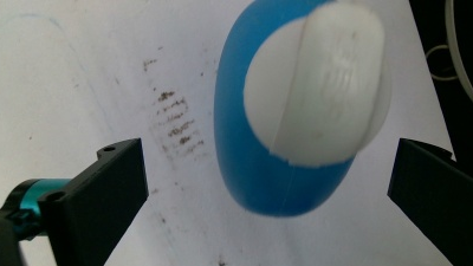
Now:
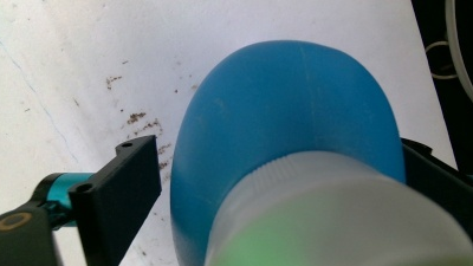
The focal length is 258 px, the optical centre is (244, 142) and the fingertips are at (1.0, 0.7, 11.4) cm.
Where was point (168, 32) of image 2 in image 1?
[198, 24]
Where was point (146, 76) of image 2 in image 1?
[177, 60]
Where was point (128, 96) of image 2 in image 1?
[160, 77]
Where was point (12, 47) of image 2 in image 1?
[70, 33]
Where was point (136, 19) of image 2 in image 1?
[173, 12]
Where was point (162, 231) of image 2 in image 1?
[181, 200]
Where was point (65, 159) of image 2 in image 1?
[103, 130]
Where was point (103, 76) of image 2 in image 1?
[141, 59]
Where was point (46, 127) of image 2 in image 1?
[90, 101]
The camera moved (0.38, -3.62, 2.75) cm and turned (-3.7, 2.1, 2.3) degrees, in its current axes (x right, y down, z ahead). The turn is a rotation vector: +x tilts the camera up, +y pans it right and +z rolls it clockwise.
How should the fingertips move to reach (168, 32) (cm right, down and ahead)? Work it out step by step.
Match in image 1: (198, 24)
Lens distortion: small
Without the rotation = (198, 24) rotated by (3.7, -2.1, -2.3) degrees = (181, 4)
Parallax in y = 4 - 32 = -28 px
Pixels from centre = 4 - 142 = -138 px
Depth = (focal length · move down - pixels from centre · move ahead) / parallax = (258 · (-3.62) - (-138) · 2.75) / (-28) = (-933.96 - (-379.5)) / (-28) = -554.46 / (-28) = 19.8 cm
Right of the camera = (x - centre x) · depth / focal length = (168 - 244) · 19.8 / 258 = -5.8 cm
Down from the camera = (y - centre y) · depth / focal length = (32 - 142) · 19.8 / 258 = -8.4 cm
From the fingertips = (right, down, depth) - fingertips = (-5.8, -8.4, 19.8) - (1.0, 0.7, 11.4) = (-6.8, -9.1, 8.4) cm
Would the fingertips close on that exact spot? no
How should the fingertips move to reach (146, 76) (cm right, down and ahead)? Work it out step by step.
Match in image 1: (177, 60)
Lens distortion: small
Without the rotation = (177, 60) rotated by (3.7, -2.1, -2.3) degrees = (161, 43)
Parallax in y = 43 - 76 = -33 px
Pixels from centre = 43 - 142 = -99 px
Depth = (focal length · move down - pixels from centre · move ahead) / parallax = (258 · (-3.62) - (-99) · 2.75) / (-33) = (-933.96 - (-272.25)) / (-33) = -661.71 / (-33) = 20.1 cm
Right of the camera ≈ -7.8 cm
Down from the camera ≈ -5.2 cm
From the fingertips = (right, down, depth) - fingertips = (-7.8, -5.2, 20.1) - (1.0, 0.7, 11.4) = (-8.8, -5.9, 8.7) cm
Would the fingertips close on that exact spot? no
